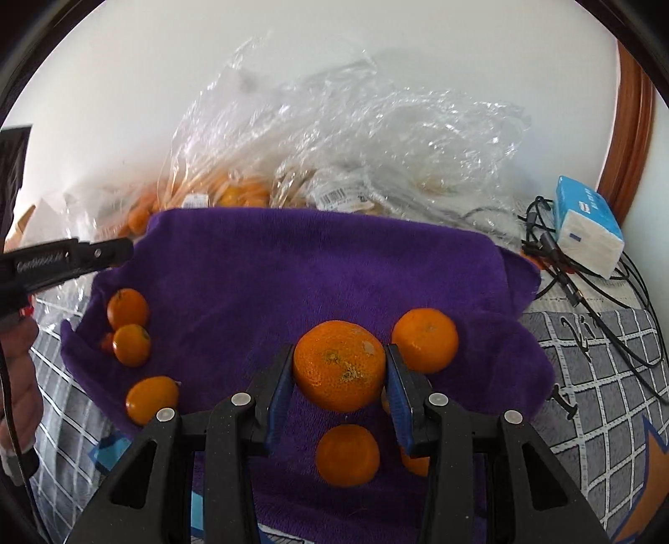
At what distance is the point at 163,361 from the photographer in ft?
0.508

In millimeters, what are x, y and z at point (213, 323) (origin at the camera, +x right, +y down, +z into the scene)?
(-95, 29, 176)

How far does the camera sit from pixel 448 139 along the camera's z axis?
0.209 meters

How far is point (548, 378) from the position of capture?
0.333 ft

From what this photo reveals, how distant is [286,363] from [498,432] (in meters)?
0.083

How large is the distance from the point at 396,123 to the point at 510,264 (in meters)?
0.170

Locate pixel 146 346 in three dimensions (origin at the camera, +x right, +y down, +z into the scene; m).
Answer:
(-0.145, 0.046, 0.150)

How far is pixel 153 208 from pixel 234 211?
19.6cm

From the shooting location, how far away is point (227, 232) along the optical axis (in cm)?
22.7

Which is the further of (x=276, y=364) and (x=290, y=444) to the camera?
(x=290, y=444)

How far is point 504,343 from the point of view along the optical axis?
12.1 centimetres

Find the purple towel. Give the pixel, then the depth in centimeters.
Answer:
(334, 268), 20.5 centimeters

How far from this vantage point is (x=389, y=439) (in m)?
0.119

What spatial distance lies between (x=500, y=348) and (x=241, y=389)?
156 millimetres

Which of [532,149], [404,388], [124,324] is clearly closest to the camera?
[404,388]

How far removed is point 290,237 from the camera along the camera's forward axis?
21.7cm

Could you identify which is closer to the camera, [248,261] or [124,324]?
[124,324]

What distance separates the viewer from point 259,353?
0.525ft
